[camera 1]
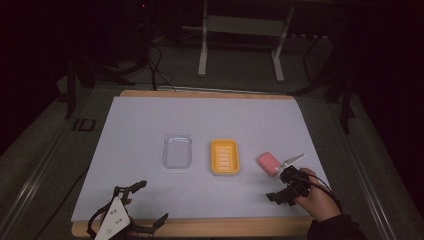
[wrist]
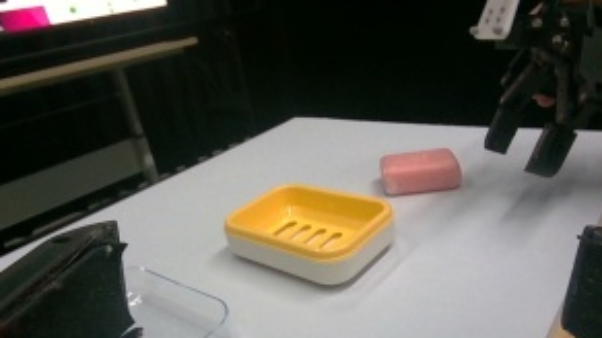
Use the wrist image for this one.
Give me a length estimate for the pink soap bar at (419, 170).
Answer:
approximately 0.078 m
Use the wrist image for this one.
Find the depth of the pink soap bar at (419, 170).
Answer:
approximately 0.445 m
